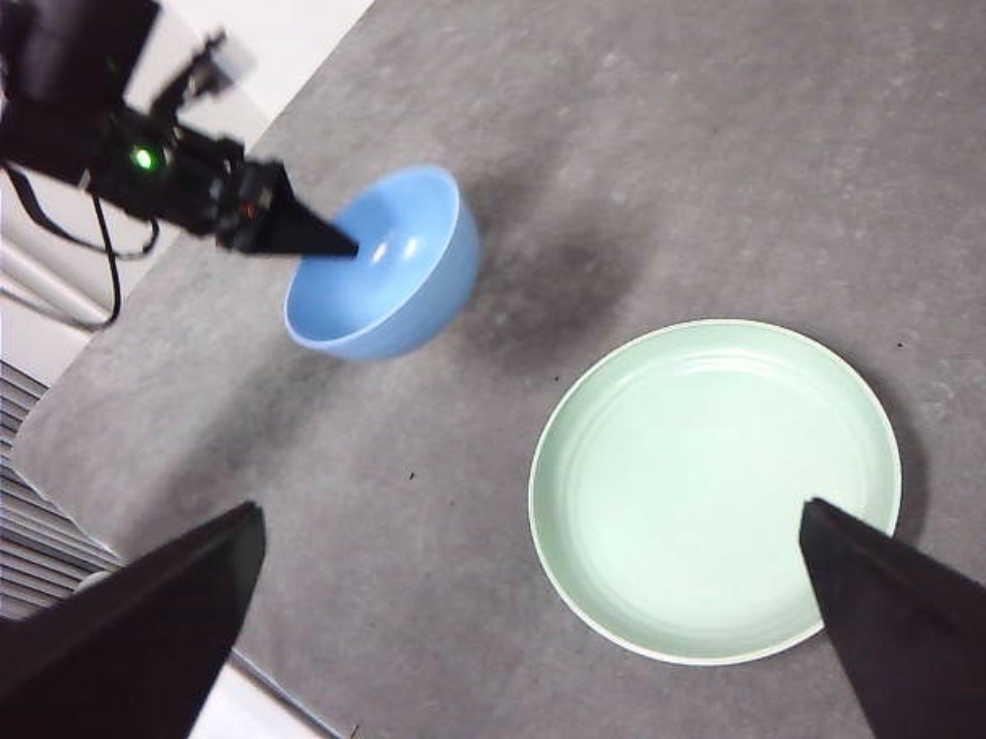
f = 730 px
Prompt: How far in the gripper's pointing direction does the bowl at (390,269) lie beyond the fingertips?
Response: 0.391 m

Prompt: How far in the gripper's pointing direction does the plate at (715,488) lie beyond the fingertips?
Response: 0.245 m

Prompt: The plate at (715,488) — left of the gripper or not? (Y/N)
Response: N

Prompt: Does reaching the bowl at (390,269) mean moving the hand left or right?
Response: left

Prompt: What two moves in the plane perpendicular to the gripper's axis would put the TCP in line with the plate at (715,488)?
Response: right by 0.101 m, down by 0.147 m

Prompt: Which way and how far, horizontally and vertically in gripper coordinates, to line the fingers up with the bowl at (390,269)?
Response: left by 0.099 m, down by 0.061 m

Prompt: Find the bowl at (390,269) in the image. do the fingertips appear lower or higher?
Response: lower

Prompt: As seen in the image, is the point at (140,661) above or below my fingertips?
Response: below

